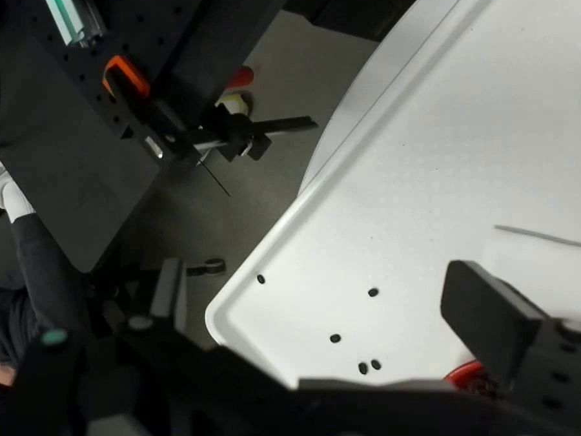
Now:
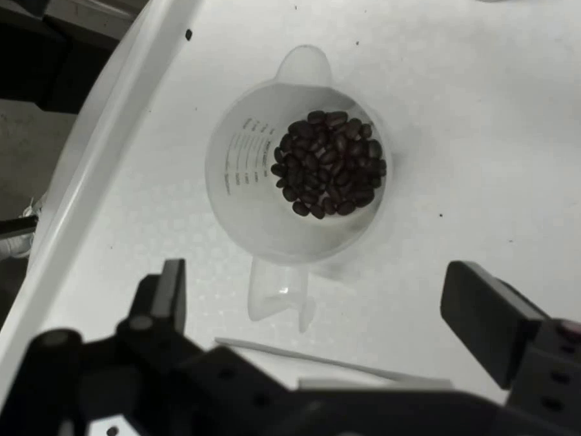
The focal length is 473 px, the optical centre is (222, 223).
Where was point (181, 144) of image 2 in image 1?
[498, 55]
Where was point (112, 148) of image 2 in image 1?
[435, 55]
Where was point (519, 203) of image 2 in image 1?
out of view
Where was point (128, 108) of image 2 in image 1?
[462, 21]
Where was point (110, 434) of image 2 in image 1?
[368, 291]
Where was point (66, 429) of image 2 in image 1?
on the gripper
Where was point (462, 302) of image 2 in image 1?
on the gripper
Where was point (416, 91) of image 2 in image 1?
out of view
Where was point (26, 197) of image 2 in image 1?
hidden
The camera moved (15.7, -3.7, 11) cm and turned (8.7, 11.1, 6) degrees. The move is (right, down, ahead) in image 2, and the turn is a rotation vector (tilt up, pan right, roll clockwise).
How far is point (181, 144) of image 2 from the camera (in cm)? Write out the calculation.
In image 1: (498, 55)
Lens distortion: small
Without the rotation = (498, 55) rotated by (-8.7, -11.1, -6) degrees = (365, 123)
Disparity in x = 365 - 181 = 184 px
Pixels from centre = 365 - 222 = 143 px
Depth = (focal length × move right - pixels from centre × move ahead) / disparity = (473 × 15.7 - 143 × 11) / 184 = (7426.1 - 1573) / 184 = 5853.1 / 184 = 31.8 cm
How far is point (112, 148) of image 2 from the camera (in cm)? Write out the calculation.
In image 1: (435, 55)
Lens distortion: small
Without the rotation = (435, 55) rotated by (-8.7, -11.1, -6) degrees = (313, 125)
Disparity in x = 313 - 112 = 201 px
Pixels from centre = 313 - 222 = 91 px
Depth = (focal length × move right - pixels from centre × move ahead) / disparity = (473 × 15.7 - 91 × 11) / 201 = (7426.1 - 1001) / 201 = 6425.1 / 201 = 32.0 cm
